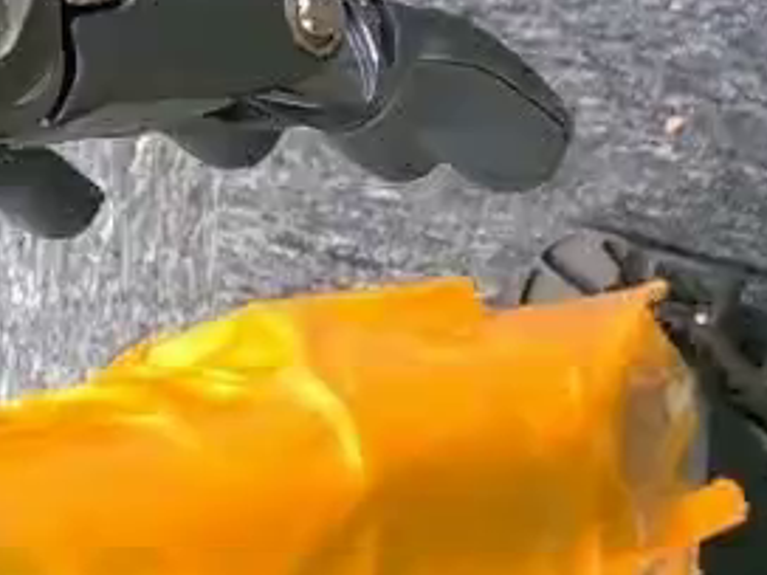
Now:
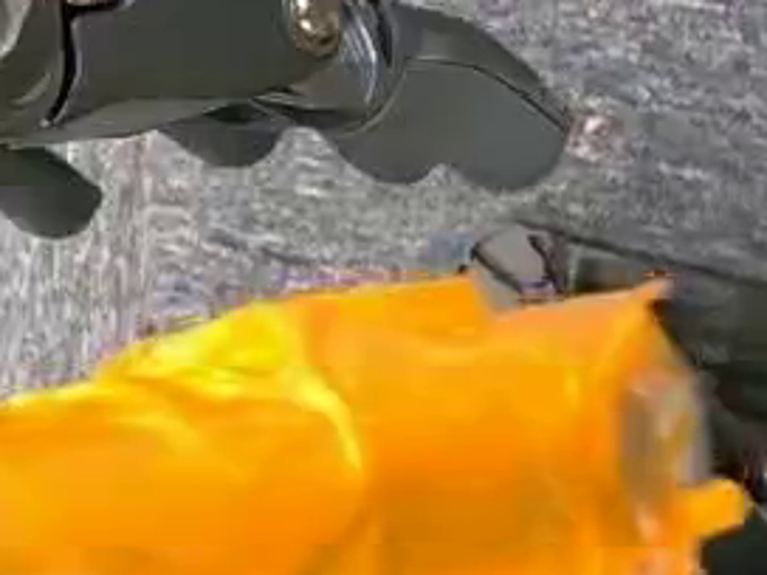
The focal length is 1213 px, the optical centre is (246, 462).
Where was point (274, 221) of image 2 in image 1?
[342, 223]
